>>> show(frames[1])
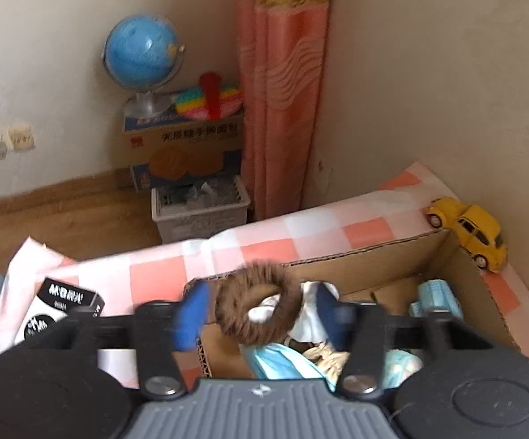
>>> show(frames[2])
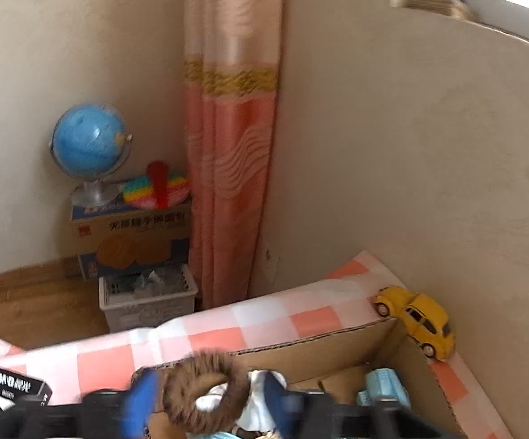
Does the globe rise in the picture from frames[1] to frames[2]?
no
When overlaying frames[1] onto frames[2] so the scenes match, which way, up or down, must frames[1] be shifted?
down
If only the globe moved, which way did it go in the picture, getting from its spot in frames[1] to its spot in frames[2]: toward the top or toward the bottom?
toward the bottom
